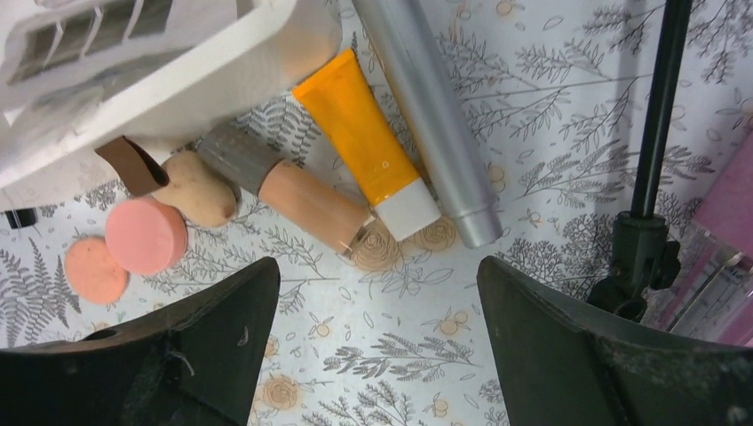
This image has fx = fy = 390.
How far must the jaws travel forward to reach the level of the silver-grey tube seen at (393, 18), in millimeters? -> 129
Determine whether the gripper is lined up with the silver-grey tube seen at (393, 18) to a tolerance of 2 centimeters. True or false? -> False
